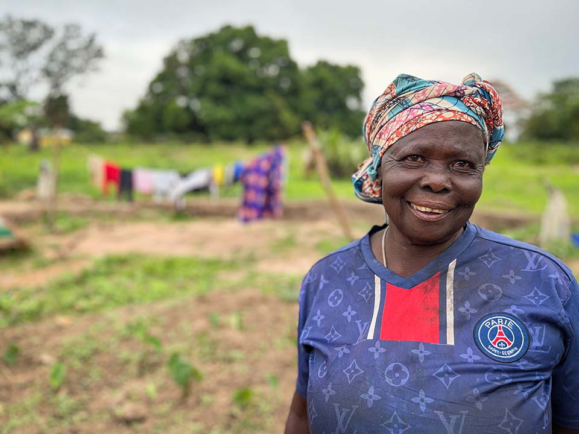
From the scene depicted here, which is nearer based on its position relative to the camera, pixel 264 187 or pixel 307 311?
pixel 307 311

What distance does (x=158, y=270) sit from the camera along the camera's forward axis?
20.5 feet

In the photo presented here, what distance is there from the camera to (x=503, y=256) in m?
1.10

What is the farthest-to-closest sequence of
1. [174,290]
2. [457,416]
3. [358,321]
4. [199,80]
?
[199,80], [174,290], [358,321], [457,416]

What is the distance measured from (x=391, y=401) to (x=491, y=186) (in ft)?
43.5

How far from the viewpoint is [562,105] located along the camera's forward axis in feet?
76.0

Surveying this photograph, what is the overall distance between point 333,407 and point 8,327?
429 centimetres

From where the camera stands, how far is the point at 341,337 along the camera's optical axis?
3.77 ft

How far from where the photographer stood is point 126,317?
14.8 ft

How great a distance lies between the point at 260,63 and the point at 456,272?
1107 inches

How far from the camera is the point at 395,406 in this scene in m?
1.02

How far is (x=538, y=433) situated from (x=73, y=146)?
22.3 m

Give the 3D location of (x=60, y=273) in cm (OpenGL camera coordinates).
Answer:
(-298, -73, -608)

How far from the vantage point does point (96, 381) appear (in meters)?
3.42

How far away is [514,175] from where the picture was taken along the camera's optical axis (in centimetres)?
1467

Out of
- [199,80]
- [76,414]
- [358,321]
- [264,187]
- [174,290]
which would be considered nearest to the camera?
[358,321]

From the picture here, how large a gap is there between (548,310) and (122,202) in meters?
10.8

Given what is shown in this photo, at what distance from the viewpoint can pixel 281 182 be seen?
8281mm

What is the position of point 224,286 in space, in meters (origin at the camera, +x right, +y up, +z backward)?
(-0.76, -0.80, -5.45)

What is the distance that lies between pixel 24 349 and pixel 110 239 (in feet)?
15.1

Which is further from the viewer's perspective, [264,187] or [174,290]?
[264,187]

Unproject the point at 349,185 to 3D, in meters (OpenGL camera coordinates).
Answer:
(1.75, 0.90, -13.63)

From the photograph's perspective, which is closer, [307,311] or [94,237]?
[307,311]
